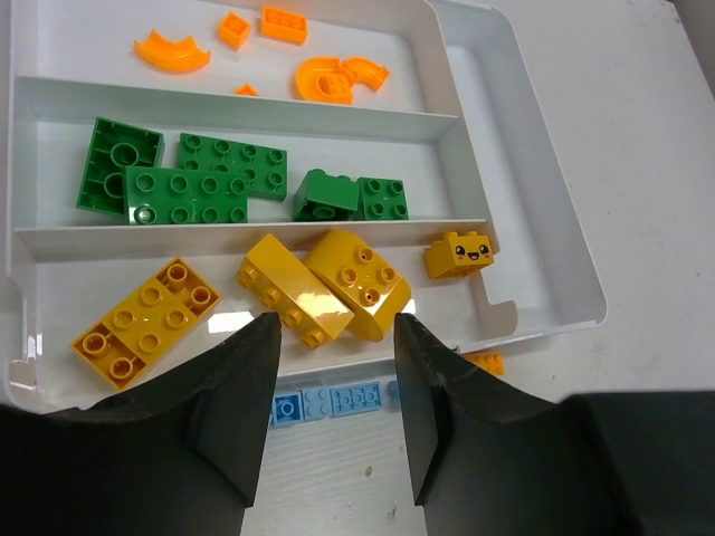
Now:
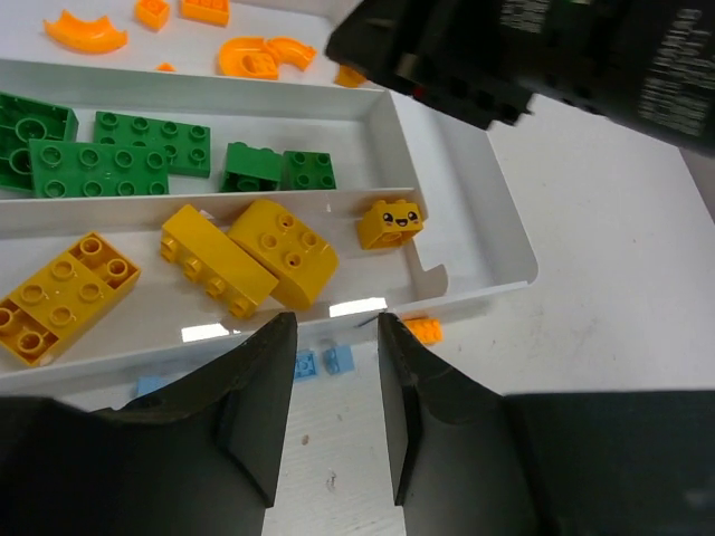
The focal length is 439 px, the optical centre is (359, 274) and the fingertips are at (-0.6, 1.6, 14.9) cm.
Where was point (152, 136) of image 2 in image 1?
[233, 159]
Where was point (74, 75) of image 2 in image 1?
[164, 99]
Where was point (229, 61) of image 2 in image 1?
[306, 82]
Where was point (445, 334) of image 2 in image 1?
[508, 369]
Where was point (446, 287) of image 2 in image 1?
[515, 326]
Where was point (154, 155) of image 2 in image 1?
[237, 181]
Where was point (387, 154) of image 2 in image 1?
[458, 182]
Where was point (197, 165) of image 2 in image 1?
[274, 189]
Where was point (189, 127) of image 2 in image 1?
[268, 151]
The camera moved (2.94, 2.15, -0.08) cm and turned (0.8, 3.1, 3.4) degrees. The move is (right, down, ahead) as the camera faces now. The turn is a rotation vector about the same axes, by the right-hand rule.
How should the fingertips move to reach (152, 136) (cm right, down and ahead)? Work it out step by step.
Same point in image 1: (233, 159)
Lens distortion: small
Corrected for the turn = (233, 159) rotated by (-0.8, -3.1, -3.4) degrees = (201, 172)
Parallax in x = 201 - 152 = 49 px
Pixels from centre = 201 - 359 = -158 px
Depth = (focal length * move right - pixels from centre * move ahead) / parallax = (439 * 2.94 - (-158) * (-0.08)) / 49 = (1290.66 - 12.64) / 49 = 1278.02 / 49 = 26.1 cm
Right of the camera ~ -12.5 cm
Down from the camera ~ -8.3 cm
Offset = (right, down, depth) - fingertips = (-12.5, -8.3, 26.1) - (-0.6, 1.6, 14.9) = (-11.9, -9.9, 11.2) cm
Between the fingers? no
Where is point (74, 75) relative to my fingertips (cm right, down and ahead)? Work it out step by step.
Same point in image 1: (164, 99)
Lens distortion: small
Corrected for the turn = (164, 99) rotated by (-0.8, -3.1, -3.4) degrees = (126, 114)
Parallax in x = 126 - 74 = 52 px
Pixels from centre = 126 - 359 = -233 px
Depth = (focal length * move right - pixels from centre * move ahead) / parallax = (439 * 2.94 - (-233) * (-0.08)) / 52 = (1290.66 - 18.64) / 52 = 1272.02 / 52 = 24.5 cm
Right of the camera ~ -16.2 cm
Down from the camera ~ -11.2 cm
Offset = (right, down, depth) - fingertips = (-16.2, -11.2, 24.5) - (-0.6, 1.6, 14.9) = (-15.6, -12.8, 9.6) cm
Between the fingers? no
